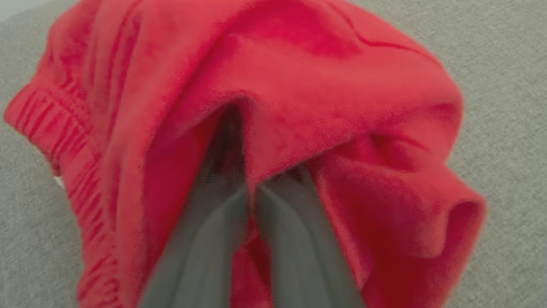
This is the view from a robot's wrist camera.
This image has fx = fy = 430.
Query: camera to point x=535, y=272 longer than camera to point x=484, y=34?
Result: no
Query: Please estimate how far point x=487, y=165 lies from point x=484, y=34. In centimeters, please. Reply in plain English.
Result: Best guess: 10.4 cm.
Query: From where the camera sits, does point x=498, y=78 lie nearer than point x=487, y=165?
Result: no
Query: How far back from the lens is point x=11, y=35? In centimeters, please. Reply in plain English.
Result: I'd say 30.4 cm.
